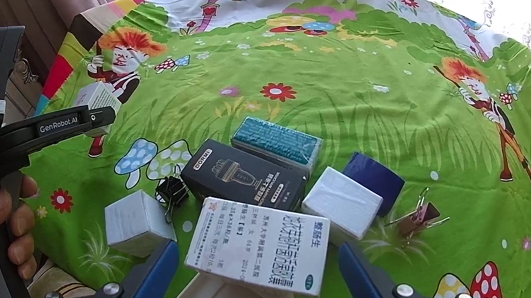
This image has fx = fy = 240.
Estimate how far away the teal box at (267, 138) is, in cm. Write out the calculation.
True size ≈ 7.0 cm
Opposite edges: (239, 126), (316, 160)
Size in the image = √((316 − 239)² + (160 − 126)²) = 84 px
Depth = focal length × true size ÷ size in the image = 240 × 7.0 ÷ 84 = 20.0 cm
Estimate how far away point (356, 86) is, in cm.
24.8
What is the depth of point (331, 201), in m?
0.14
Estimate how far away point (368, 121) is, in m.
0.22
